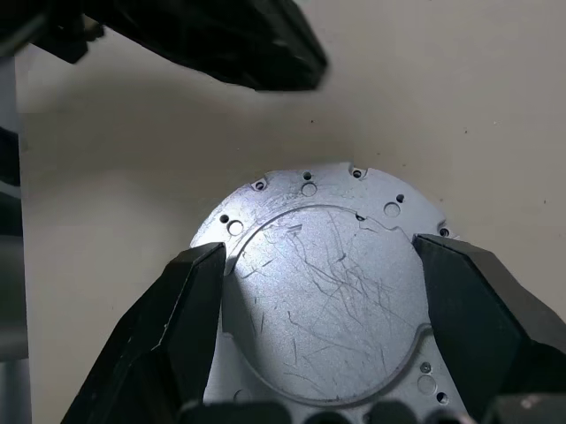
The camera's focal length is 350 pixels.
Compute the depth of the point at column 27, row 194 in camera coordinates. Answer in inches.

~6 inches.

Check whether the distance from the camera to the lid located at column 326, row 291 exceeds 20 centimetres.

Nope.

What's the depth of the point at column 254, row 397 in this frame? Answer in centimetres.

~9 centimetres.

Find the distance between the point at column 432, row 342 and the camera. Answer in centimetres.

~9 centimetres.

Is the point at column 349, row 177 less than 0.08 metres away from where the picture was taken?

Nope.

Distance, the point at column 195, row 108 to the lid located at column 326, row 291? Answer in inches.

~3 inches.

